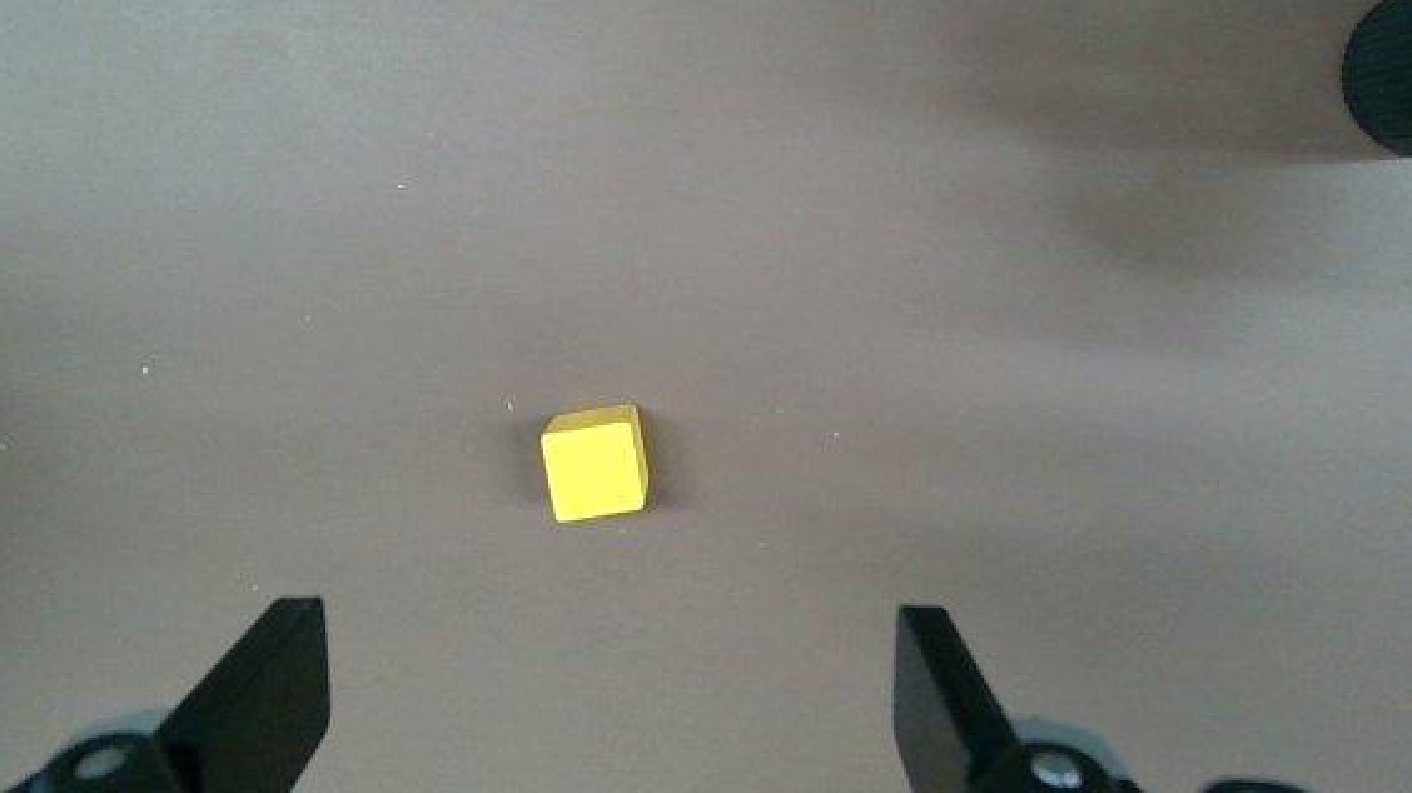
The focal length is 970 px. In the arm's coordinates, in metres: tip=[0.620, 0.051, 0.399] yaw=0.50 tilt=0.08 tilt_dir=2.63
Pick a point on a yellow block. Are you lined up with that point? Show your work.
Yellow block: at (597, 474)
Going straight down, the gripper lands at: (688, 345)
Gap right in the picture ~ -0.048 m
Gap up in the picture ~ -0.063 m
Picture right, in the arm's axes = (cos(yaw), sin(yaw)) = (cos(0.50), sin(0.50)) = (0.878, 0.479)
Picture up, in the arm's axes = (-sin(yaw), cos(yaw)) = (-0.479, 0.878)
Move = gap right * picture right + gap up * picture up = -0.048 * (0.878, 0.479) + (-0.063) * (-0.479, 0.878) = (-0.012, -0.078) m
Goal = tip + move = (0.620, 0.051) + (-0.012, -0.078) = (0.608, -0.027) m
Distance to move = sqrt((-0.012)**2 + (-0.078)**2) = 0.079 m
Lined up (within 0.02 m)? 0.079 >= 0.02, so no
